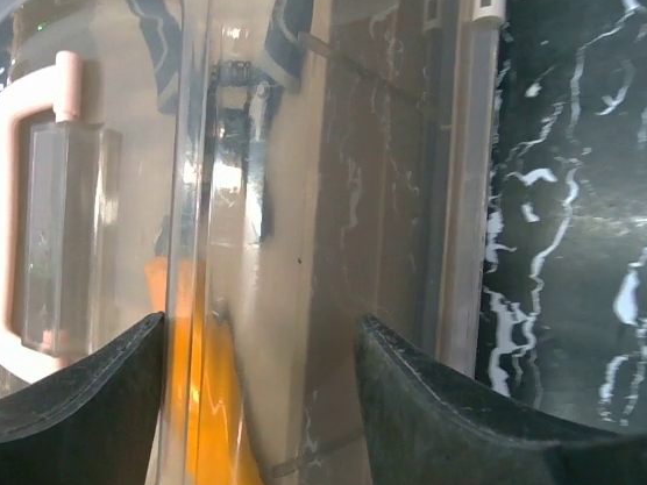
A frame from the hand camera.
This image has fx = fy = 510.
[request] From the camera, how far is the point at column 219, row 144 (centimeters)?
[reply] 13.0 cm
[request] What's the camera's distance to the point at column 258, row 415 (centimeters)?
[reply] 13.0 cm
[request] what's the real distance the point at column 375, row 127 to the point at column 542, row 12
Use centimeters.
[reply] 19.4 cm
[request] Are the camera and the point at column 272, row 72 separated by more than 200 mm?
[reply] no
